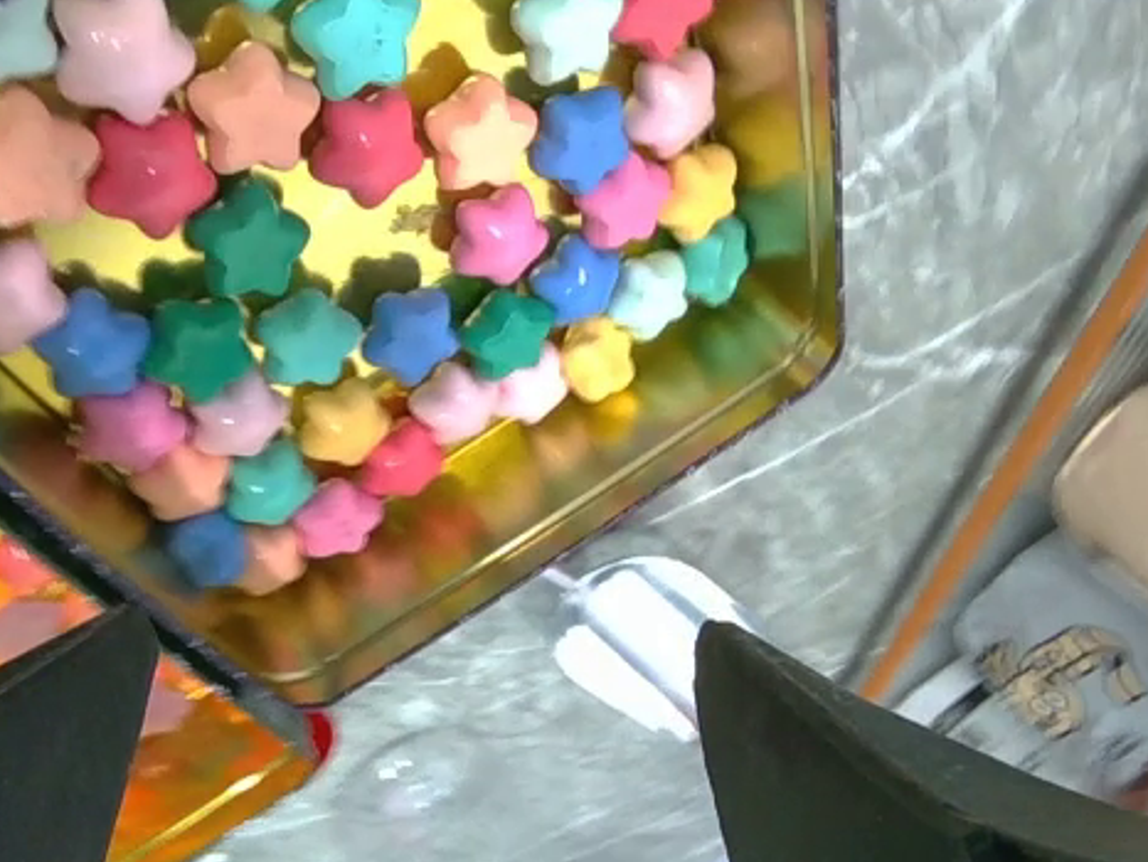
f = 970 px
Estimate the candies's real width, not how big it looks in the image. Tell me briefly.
In reality, the candies are 0.022 m wide.
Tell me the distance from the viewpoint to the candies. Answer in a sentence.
Relative to the camera, the candies sit at a depth of 0.190 m.
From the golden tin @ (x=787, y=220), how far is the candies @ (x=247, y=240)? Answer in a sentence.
Between the golden tin and the candies, the distance is 0.132 m.
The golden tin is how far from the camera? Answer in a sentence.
The image puts the golden tin at a depth of 0.237 m.
